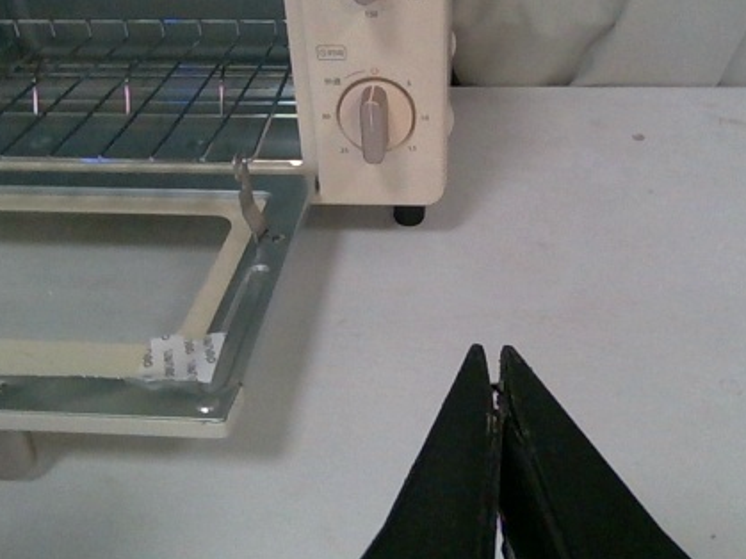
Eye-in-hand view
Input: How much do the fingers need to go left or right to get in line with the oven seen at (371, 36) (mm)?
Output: The arm's lateral step to align the jaws with the oven seen at (371, 36) is 28 millimeters to the left.
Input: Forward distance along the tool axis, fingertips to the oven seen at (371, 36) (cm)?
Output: The forward offset of the oven seen at (371, 36) from the gripper's fingertips along the gripper's pointing direction is 22.9 centimeters.
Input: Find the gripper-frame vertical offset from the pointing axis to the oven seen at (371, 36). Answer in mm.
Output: In the tool frame, the vertical correction needed to align with the oven seen at (371, 36) is 22 millimeters down.
